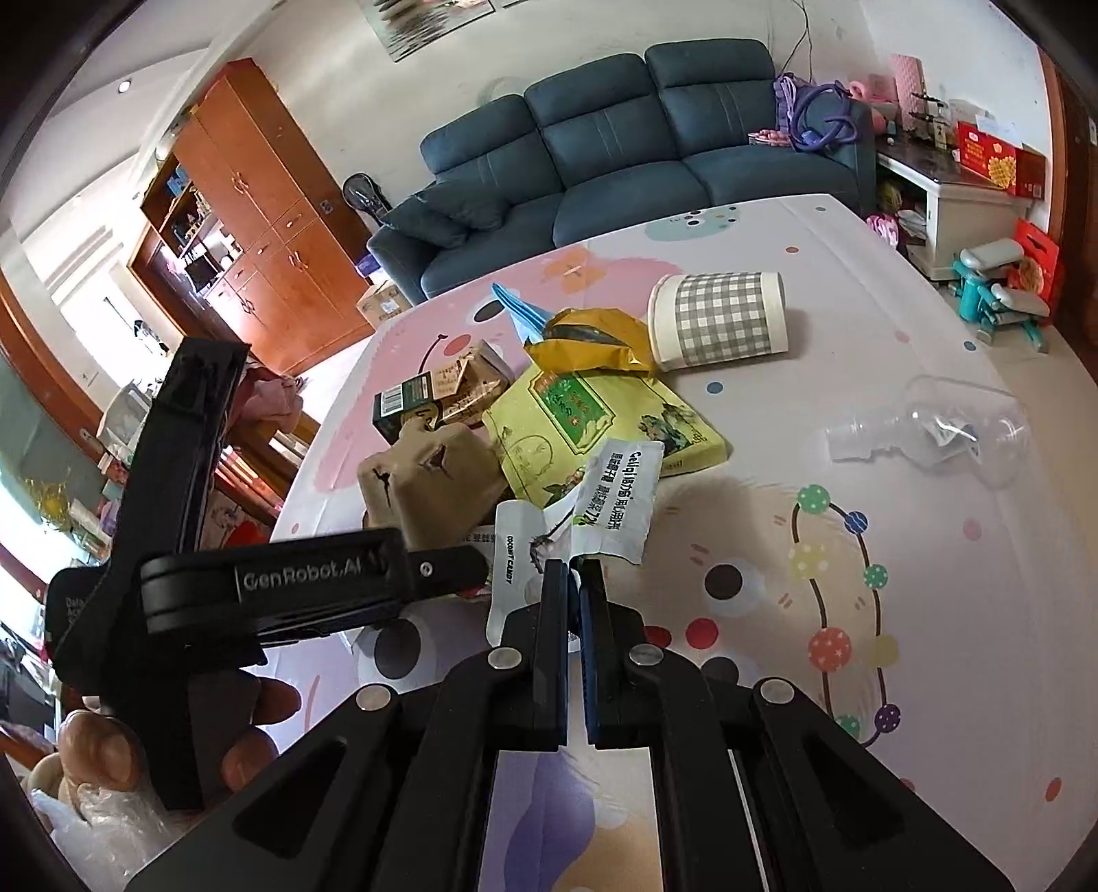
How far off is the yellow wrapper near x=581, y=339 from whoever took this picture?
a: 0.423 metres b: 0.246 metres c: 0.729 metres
b
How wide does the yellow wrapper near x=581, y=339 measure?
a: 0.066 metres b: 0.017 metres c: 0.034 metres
a
